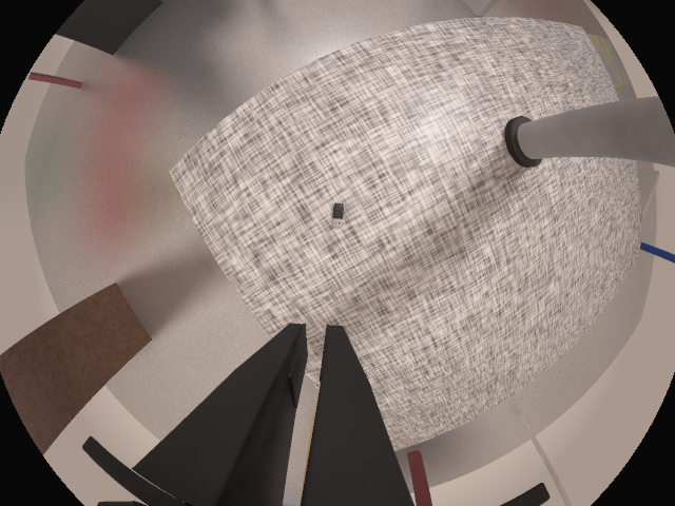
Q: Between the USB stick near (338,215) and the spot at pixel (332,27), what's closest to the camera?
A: The USB stick near (338,215).
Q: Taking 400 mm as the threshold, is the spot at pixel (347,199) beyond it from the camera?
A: No.
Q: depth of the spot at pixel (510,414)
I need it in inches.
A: 53.6 in.
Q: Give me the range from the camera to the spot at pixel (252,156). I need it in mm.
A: 286 mm.
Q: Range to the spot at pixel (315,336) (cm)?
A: 36.0 cm.
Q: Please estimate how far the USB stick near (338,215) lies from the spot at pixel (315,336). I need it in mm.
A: 207 mm.
